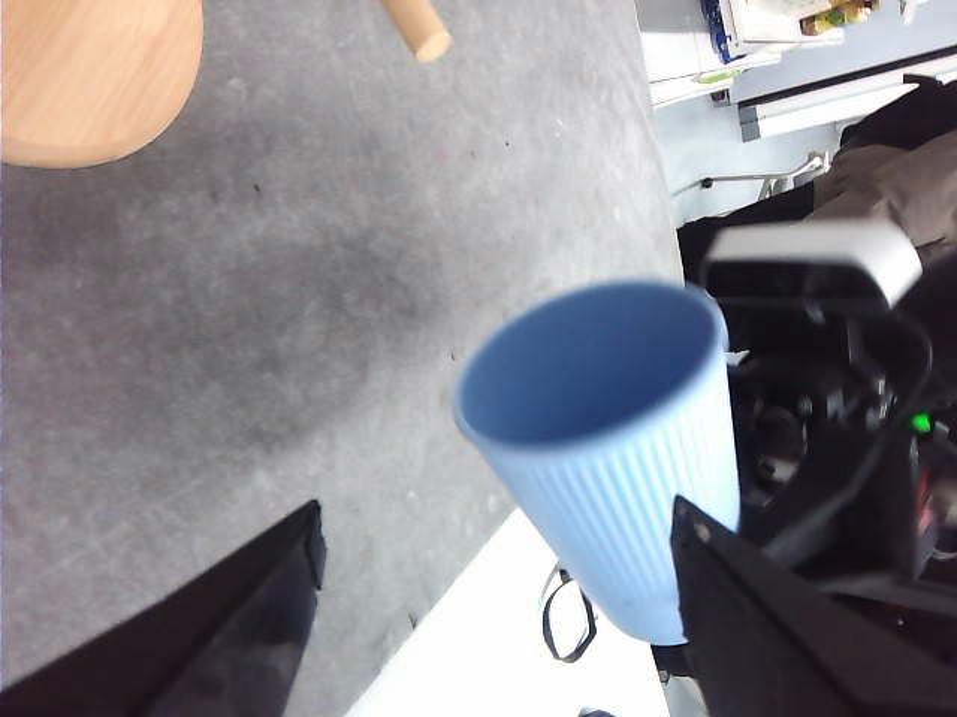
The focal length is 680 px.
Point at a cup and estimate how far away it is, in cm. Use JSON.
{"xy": [606, 448], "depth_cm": 15.0}
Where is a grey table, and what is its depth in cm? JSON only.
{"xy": [298, 299], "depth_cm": 34.0}
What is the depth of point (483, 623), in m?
0.447
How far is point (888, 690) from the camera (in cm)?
7.1
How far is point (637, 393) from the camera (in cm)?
20.3
